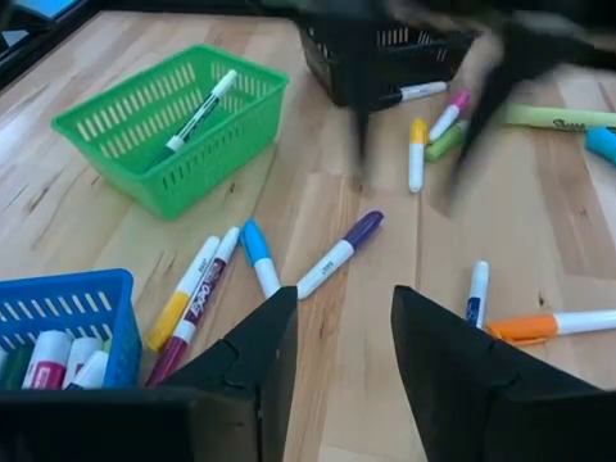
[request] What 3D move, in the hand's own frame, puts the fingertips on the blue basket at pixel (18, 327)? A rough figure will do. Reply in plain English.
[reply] 17 cm left, 7 cm down and 10 cm forward in the hand's frame.
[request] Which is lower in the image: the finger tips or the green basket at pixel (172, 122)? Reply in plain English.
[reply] In the image, the finger tips appear lower than the green basket at pixel (172, 122).
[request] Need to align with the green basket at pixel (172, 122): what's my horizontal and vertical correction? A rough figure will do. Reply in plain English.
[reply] Just 14 cm left and 2 cm up.
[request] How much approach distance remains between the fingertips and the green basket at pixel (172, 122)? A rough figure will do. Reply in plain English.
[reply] About 29 cm along the axis.
